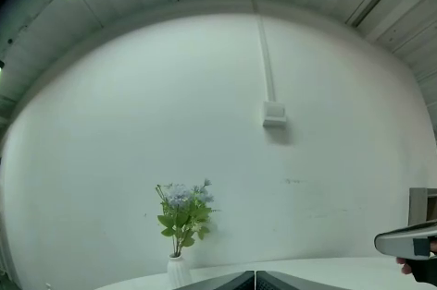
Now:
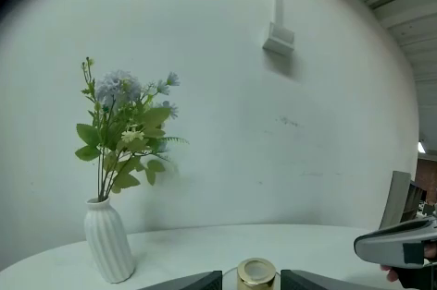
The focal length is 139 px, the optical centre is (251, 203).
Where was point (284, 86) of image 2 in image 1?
[285, 152]
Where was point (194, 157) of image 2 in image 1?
[228, 219]
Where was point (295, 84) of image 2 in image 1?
[293, 147]
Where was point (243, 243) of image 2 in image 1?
hidden
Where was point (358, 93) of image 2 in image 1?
[355, 129]
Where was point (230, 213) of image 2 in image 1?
[255, 254]
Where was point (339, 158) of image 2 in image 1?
[344, 196]
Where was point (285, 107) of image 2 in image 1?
[288, 170]
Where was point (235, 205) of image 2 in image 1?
[259, 248]
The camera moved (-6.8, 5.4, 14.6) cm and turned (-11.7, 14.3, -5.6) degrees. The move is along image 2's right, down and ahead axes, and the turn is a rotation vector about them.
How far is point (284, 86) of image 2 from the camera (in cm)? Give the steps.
In image 1: (285, 152)
Lens distortion: too large to triangulate
Estimated depth ~ 32.6 cm
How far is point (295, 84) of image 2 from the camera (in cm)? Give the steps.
In image 1: (293, 147)
Lens distortion: too large to triangulate
Estimated depth ~ 33.4 cm
